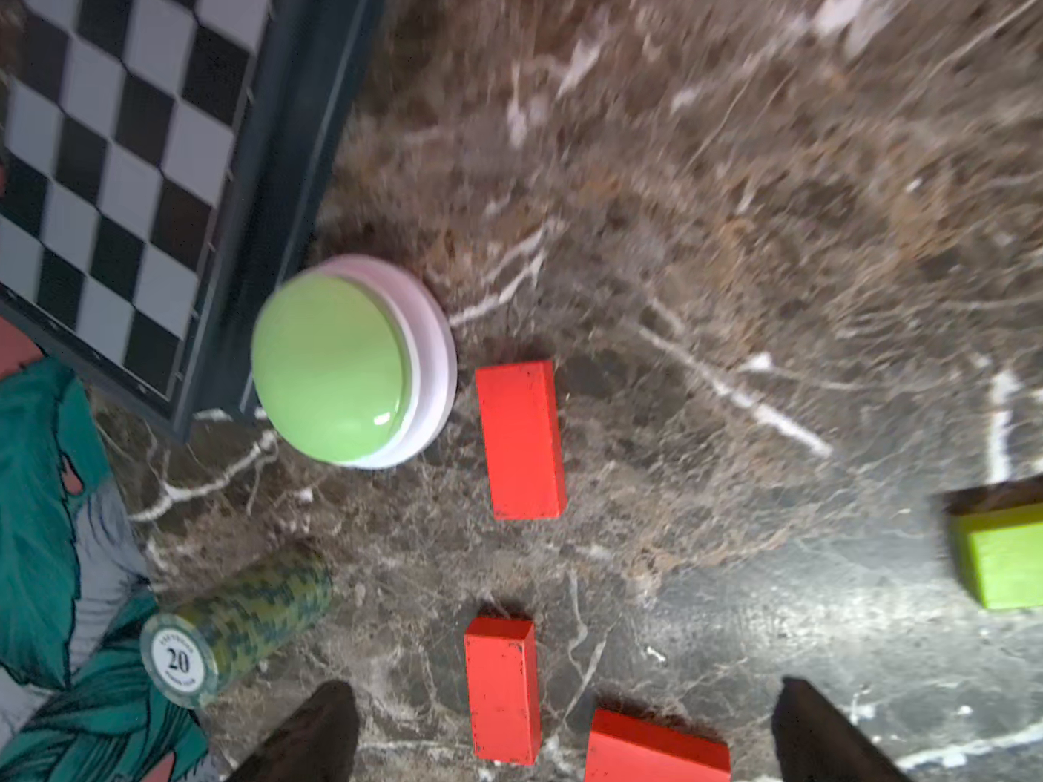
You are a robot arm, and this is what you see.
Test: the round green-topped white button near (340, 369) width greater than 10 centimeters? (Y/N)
N.
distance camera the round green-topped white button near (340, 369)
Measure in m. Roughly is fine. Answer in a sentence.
Relative to the camera, the round green-topped white button near (340, 369) sits at a depth of 0.20 meters.
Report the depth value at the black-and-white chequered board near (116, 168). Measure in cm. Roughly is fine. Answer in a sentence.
The black-and-white chequered board near (116, 168) has a depth from the camera of 20 centimeters.
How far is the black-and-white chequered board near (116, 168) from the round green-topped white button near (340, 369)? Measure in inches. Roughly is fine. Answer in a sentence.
In the real scene, the black-and-white chequered board near (116, 168) and the round green-topped white button near (340, 369) are separated by 5 inches, point to point.
